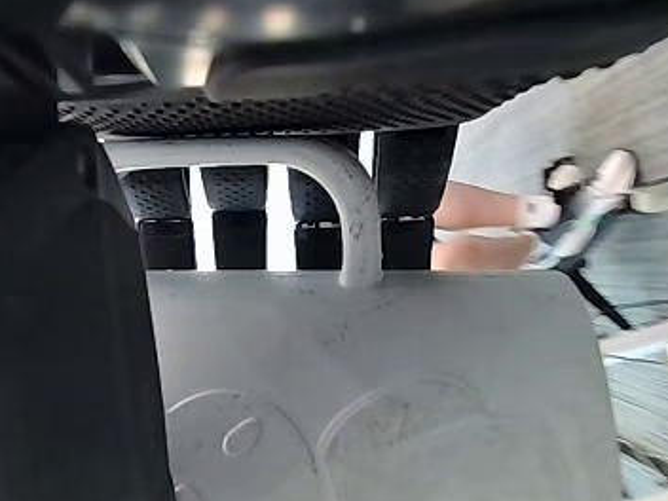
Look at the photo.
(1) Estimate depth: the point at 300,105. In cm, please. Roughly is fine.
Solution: about 7 cm
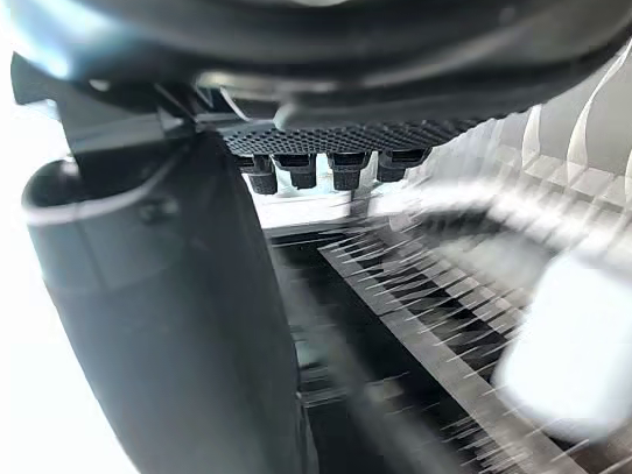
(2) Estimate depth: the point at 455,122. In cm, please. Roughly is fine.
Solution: about 6 cm
